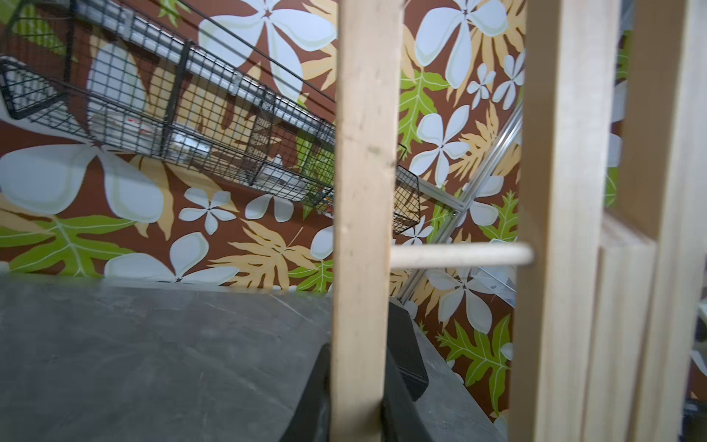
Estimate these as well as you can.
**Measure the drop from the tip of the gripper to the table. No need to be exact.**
The tips are 341 mm up.

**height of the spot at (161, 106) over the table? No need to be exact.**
It's 304 mm up.

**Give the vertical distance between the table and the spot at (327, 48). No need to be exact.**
Its height is 506 mm.

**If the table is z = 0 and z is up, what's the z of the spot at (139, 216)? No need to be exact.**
It's 114 mm up.

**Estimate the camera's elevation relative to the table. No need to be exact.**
It's 409 mm up.

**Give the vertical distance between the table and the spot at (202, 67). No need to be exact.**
It's 382 mm up.

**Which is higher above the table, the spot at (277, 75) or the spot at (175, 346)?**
The spot at (277, 75) is higher.

